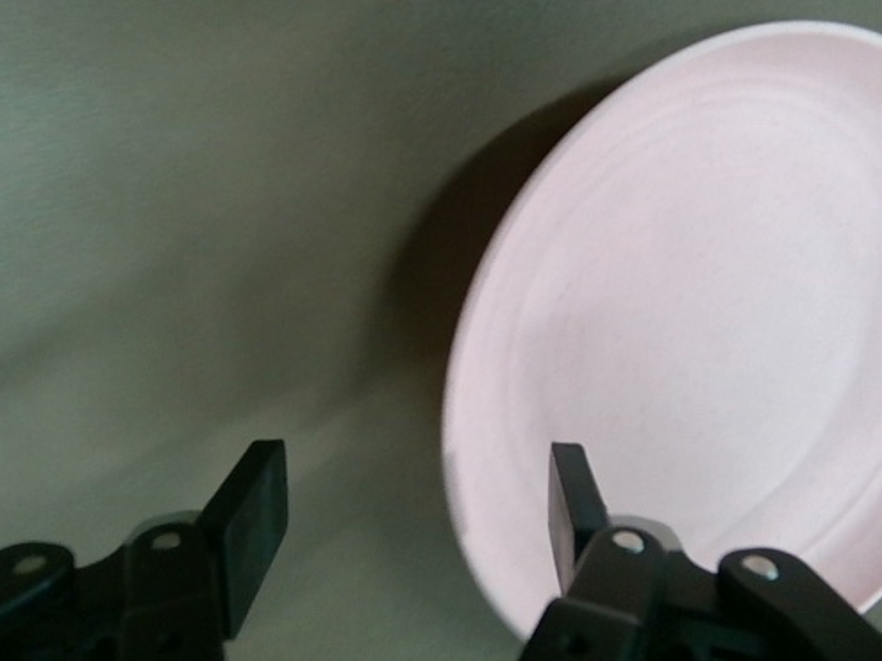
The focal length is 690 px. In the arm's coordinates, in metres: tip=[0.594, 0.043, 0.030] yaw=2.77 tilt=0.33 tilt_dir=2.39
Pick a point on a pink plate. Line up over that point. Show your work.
Pink plate: at (741, 322)
Going straight down, the gripper lands at: (384, 431)
Error right in the picture: about 0.117 m
Error up in the picture: about 0.021 m
Picture right, in the arm's axes = (cos(yaw), sin(yaw)) = (cos(2.77), sin(2.77)) = (-0.932, 0.363)
Picture up, in the arm's axes = (-sin(yaw), cos(yaw)) = (-0.363, -0.932)
Move = error right * picture right + error up * picture up = 0.117 * (-0.932, 0.363) + 0.021 * (-0.363, -0.932) = (-0.117, 0.023) m
Target = tip + move = (0.594, 0.043) + (-0.117, 0.023) = (0.477, 0.066) m
Distance to move = sqrt((-0.117)^2 + 0.023^2) = 0.119 m
Lined up before the move (within 0.02 m)? 0.119 >= 0.02, so no
